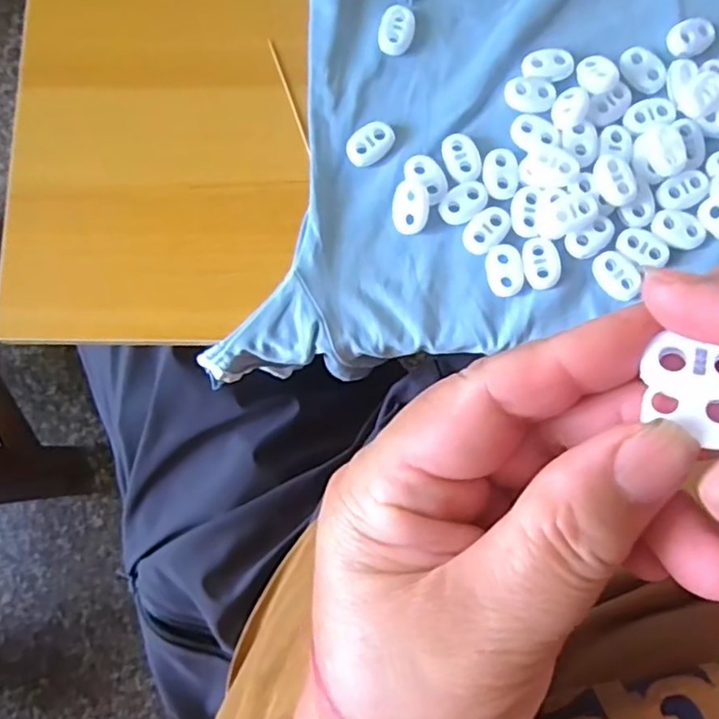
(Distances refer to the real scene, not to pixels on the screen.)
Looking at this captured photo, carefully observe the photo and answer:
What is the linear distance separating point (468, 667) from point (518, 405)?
0.053 metres

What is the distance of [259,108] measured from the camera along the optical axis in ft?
0.916

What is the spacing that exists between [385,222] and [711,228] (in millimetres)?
138

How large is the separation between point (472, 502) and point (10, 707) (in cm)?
90.6

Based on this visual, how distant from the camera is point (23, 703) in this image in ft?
2.608

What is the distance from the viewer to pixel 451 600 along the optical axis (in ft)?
0.402

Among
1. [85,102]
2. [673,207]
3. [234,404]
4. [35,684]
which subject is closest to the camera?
[673,207]

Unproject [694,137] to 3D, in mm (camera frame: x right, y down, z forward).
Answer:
(145, -96, 255)

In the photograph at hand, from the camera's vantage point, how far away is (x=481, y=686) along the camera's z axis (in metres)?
0.118

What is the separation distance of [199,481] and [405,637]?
228 millimetres

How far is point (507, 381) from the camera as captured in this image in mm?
126

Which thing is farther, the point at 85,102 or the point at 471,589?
the point at 85,102

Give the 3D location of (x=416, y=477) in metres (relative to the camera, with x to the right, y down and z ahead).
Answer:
(0.012, 0.025, 0.126)

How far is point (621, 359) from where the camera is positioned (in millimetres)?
124

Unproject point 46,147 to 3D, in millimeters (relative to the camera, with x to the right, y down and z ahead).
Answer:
(-138, -94, 277)

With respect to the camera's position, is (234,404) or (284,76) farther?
(234,404)

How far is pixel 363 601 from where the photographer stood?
128mm

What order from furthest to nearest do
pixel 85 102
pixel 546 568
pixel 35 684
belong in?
pixel 35 684
pixel 85 102
pixel 546 568

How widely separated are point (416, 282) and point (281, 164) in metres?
0.084

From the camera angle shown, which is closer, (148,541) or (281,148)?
(281,148)

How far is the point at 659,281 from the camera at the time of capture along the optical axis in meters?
0.114

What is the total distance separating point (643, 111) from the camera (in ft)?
0.848

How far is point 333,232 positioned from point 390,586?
0.171 metres
